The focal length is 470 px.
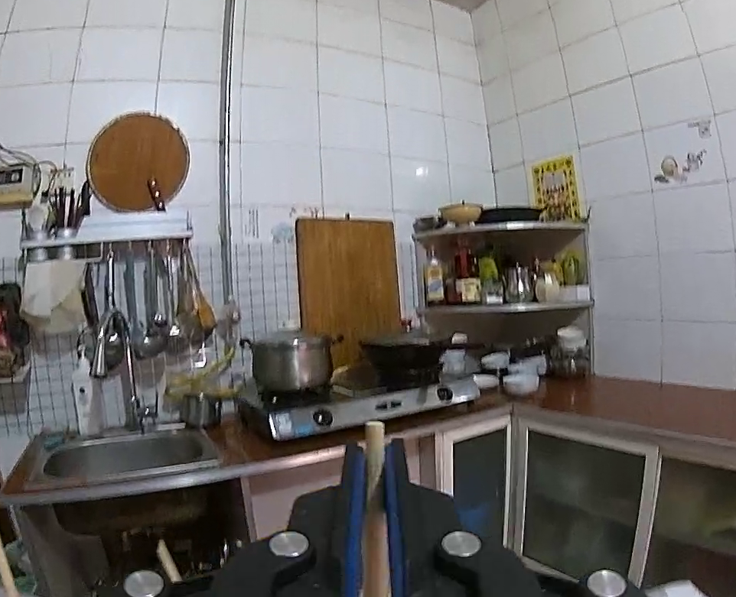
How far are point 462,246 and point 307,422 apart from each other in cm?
109.4

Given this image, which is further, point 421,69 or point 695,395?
point 421,69

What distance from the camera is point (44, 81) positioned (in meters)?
1.282

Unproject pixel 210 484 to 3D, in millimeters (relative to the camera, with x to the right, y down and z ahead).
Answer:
(-414, 479, 1113)

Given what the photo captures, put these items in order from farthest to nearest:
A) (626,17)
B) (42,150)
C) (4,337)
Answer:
1. (626,17)
2. (42,150)
3. (4,337)

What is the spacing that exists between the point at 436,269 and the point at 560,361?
0.654 meters

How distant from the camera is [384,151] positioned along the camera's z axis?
198.7 centimetres

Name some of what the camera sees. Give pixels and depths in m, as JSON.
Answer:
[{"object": "dark wok", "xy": [405, 352], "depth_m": 1.506}, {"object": "steel pot", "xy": [292, 358], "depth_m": 1.329}, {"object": "steel sink", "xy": [125, 458], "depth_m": 1.092}]

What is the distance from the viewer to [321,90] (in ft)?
6.040

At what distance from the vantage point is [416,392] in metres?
1.404

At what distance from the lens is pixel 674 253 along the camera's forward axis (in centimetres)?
149.0

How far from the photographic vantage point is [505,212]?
1.845 m

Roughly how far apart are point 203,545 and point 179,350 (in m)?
0.667

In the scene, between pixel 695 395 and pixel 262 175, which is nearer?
pixel 695 395

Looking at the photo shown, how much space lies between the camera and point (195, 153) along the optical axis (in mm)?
1579

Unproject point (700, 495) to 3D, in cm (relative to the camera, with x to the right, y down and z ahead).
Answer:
(88.0, 50.3, 93.5)

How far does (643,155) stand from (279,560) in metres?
1.960

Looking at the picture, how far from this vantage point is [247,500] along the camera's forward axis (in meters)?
1.068
